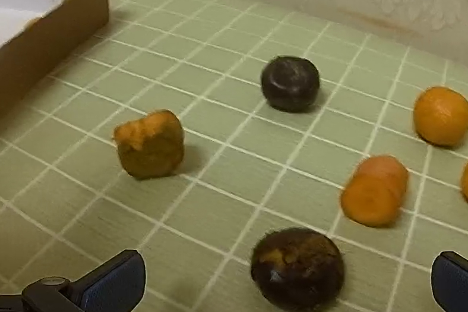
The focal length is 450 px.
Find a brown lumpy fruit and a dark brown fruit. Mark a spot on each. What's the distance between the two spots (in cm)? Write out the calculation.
Brown lumpy fruit: pixel (150, 143), depth: about 21.3 cm
Dark brown fruit: pixel (297, 271), depth: about 17.4 cm
Difference across the image: about 8.8 cm
Depth difference = 21.3 - 17.4 = 3.9 cm
Distance = sqrt(difference across the image^2 + depth difference^2) = sqrt(8.8^2 + 3.9^2) = 9.6 cm
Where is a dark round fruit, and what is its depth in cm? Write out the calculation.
Location: (291, 84)
Opposite edges: (260, 84), (320, 84)
Span in pixels = 320 - 260 = 60 px
Physical span: about 3.9 cm
Depth = focal length * physical span / span in pixels = 450 * 3.9 / 60 = 29.2 cm
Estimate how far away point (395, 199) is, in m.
0.215
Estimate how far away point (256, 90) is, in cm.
31.0
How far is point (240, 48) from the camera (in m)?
0.355
